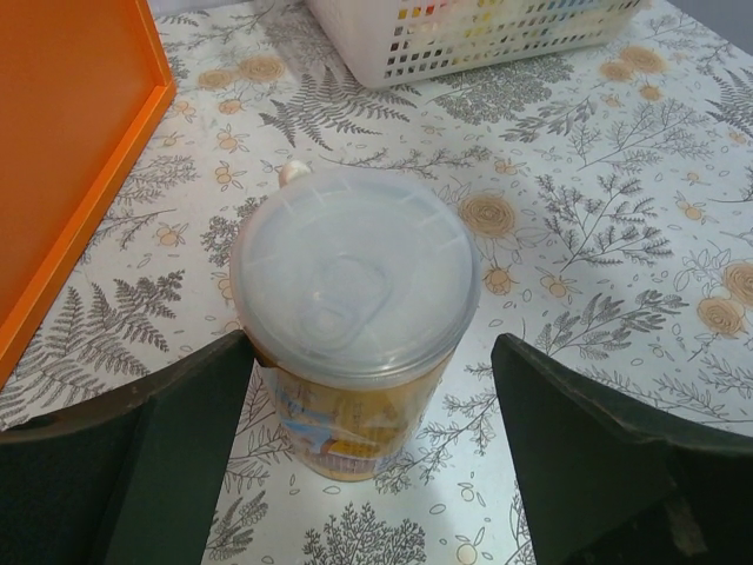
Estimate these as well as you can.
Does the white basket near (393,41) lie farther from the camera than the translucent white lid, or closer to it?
farther
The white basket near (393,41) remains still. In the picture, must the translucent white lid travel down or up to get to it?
up
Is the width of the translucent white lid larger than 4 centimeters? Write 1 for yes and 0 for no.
1
